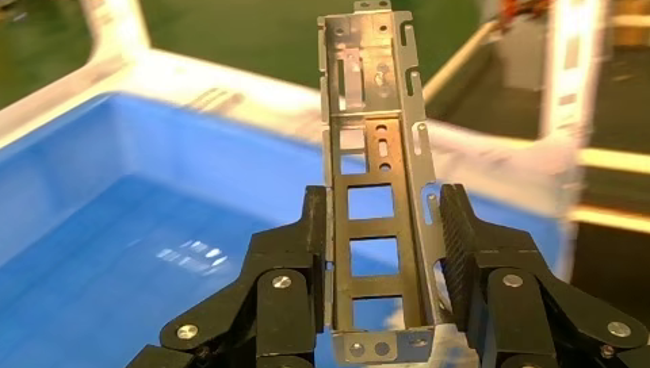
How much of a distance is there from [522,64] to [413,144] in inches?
49.32

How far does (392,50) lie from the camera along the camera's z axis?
0.200 meters

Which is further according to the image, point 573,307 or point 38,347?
point 38,347

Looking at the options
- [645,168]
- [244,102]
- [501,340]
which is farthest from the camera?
[645,168]

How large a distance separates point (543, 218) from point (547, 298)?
0.258 meters

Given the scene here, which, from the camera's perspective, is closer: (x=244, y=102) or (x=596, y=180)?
(x=244, y=102)

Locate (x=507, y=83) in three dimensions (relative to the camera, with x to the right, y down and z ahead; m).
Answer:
(0.423, -0.234, 1.356)

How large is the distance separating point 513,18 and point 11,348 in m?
1.225

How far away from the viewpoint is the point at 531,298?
0.109 meters

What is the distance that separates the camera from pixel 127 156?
49.7 cm

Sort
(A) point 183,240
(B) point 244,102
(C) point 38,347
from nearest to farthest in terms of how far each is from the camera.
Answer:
(C) point 38,347
(A) point 183,240
(B) point 244,102

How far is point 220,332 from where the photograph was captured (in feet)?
0.353

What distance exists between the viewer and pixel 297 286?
11.6 cm

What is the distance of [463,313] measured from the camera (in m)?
0.130

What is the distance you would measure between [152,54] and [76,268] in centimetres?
32.5

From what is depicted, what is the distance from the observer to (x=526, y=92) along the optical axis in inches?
51.51

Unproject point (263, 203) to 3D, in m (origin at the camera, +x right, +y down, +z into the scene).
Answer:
(-0.046, 0.015, 0.453)

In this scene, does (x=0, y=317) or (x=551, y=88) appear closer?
(x=0, y=317)

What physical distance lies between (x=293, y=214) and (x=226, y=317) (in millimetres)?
332

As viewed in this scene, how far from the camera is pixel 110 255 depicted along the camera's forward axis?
0.421m

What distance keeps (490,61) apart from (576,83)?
3.455 feet

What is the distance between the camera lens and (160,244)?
1.417 ft

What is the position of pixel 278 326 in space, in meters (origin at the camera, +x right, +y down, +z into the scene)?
(-0.008, 0.026, 0.105)
